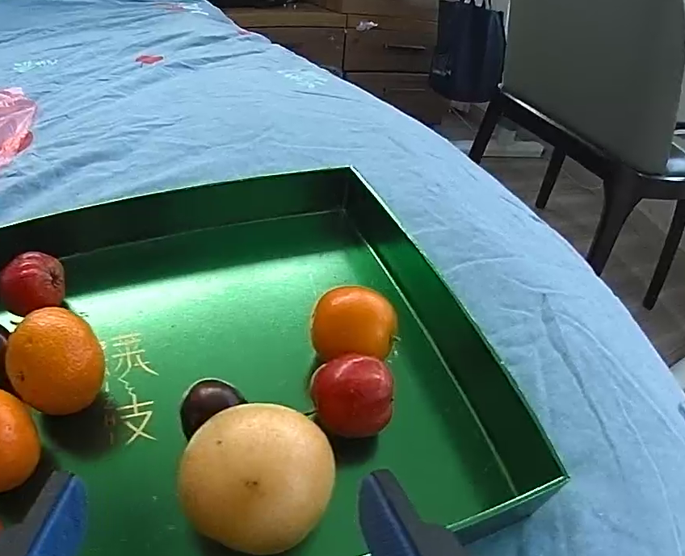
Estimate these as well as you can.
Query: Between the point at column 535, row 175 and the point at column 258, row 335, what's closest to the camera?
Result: the point at column 258, row 335
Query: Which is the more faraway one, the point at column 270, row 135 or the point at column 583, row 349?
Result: the point at column 270, row 135
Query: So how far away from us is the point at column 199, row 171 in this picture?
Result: 35.0 cm
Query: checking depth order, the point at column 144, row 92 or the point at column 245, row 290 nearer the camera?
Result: the point at column 245, row 290
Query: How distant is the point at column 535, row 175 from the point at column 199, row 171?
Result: 164.2 cm
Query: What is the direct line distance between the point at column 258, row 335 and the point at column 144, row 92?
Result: 39.6 cm
